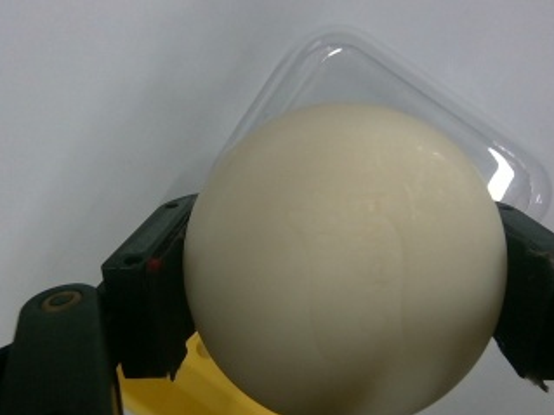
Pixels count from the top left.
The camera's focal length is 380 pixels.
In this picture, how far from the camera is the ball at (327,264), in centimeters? I'd say 6.9 cm.
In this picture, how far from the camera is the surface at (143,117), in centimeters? I'd say 19.6 cm.
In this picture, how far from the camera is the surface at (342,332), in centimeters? I'd say 7.0 cm.
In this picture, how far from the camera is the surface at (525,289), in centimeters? I'd say 7.1 cm.
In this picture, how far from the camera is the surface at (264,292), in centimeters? I'd say 7.2 cm.
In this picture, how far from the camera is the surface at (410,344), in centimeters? I'd say 7.1 cm.
